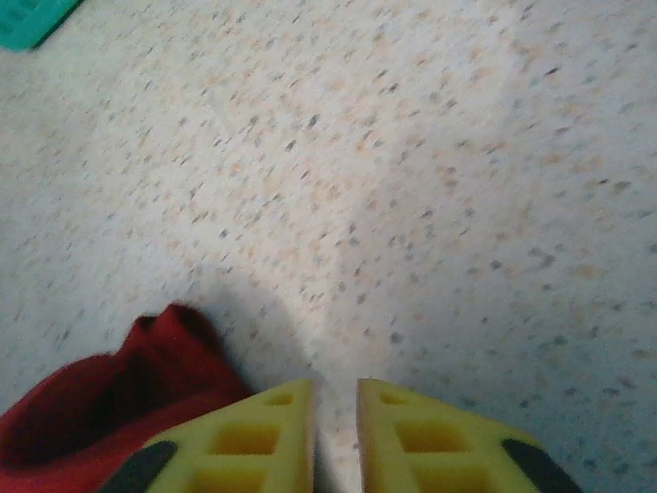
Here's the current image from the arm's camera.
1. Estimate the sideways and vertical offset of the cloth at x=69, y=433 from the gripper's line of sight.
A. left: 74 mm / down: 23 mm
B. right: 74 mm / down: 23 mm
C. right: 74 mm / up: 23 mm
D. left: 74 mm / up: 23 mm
A
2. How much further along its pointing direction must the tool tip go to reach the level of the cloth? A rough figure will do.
8 mm
